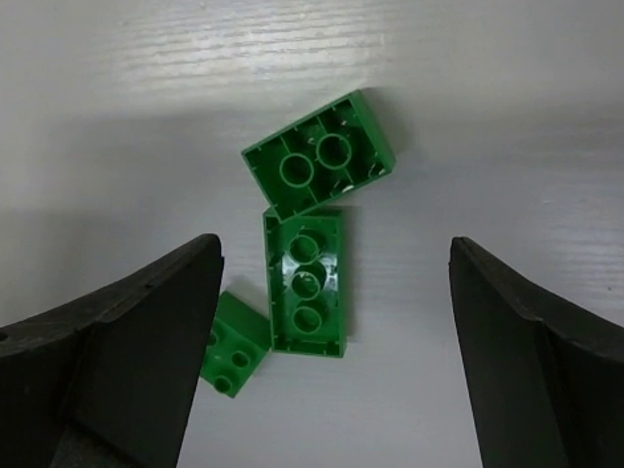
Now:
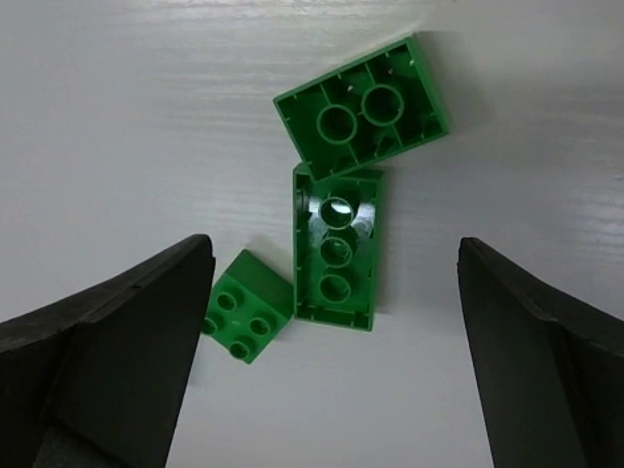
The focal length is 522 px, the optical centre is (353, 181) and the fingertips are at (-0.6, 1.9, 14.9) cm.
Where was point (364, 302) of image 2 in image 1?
[335, 332]
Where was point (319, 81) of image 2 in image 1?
[279, 134]
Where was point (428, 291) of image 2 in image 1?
[392, 317]
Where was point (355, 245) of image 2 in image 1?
[322, 278]
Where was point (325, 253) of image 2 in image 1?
[296, 288]
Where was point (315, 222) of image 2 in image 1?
[286, 259]
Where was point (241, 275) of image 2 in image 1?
[222, 312]
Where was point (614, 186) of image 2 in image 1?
[570, 210]
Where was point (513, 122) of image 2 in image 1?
[454, 158]
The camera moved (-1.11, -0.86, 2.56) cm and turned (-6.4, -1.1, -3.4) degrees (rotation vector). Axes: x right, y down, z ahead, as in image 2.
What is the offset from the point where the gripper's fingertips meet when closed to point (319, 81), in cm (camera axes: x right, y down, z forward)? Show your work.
In image 1: (279, 134)
Lens distortion: small
With the camera's turn undone = (279, 134) rotated by (6.4, 1.1, 3.4) degrees = (293, 70)
Disparity in x = 293 - 319 = -26 px
Pixels from centre = 293 - 353 = -60 px
Depth = (focal length * move right - pixels from centre * move ahead) / disparity = (522 * (-1.11) - (-60) * 2.56) / (-26) = (-579.42 - (-153.6)) / (-26) = -425.82 / (-26) = 16.4 cm
Right of the camera = (x - centre x) * depth / focal length = (319 - 353) * 16.4 / 522 = -1.1 cm
Down from the camera = (y - centre y) * depth / focal length = (81 - 181) * 16.4 / 522 = -3.1 cm
Offset = (right, down, depth) - fingertips = (-1.1, -3.1, 16.4) - (-0.6, 1.9, 14.9) = (-0.5, -5.0, 1.5) cm
Between the fingers? no
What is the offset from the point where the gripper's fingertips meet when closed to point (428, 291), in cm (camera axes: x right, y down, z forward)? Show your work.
In image 1: (392, 317)
Lens distortion: small
With the camera's turn undone = (392, 317) rotated by (6.4, 1.1, 3.4) degrees = (395, 259)
Disparity in x = 395 - 428 = -33 px
Pixels from centre = 395 - 353 = 42 px
Depth = (focal length * move right - pixels from centre * move ahead) / disparity = (522 * (-1.11) - 42 * 2.56) / (-33) = (-579.42 - 107.52) / (-33) = -686.94 / (-33) = 20.8 cm
Right of the camera = (x - centre x) * depth / focal length = (428 - 353) * 20.8 / 522 = 3.0 cm
Down from the camera = (y - centre y) * depth / focal length = (291 - 181) * 20.8 / 522 = 4.4 cm
Offset = (right, down, depth) - fingertips = (3.0, 4.4, 20.8) - (-0.6, 1.9, 14.9) = (3.6, 2.5, 5.9) cm
Between the fingers? no
